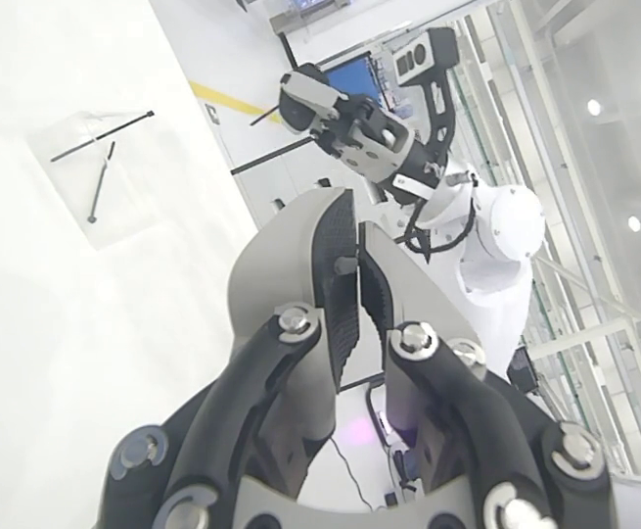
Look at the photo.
Question: Find the depth of pixel (x=202, y=27).
Answer: Approximately 2.00 m

Question: Where along the depth axis is pixel (x=366, y=22), counting from the camera?
Answer: Approximately 2.86 m

Question: checking depth order, pixel (x=506, y=271) or pixel (x=309, y=56) nearer the camera?
Answer: Pixel (x=506, y=271)

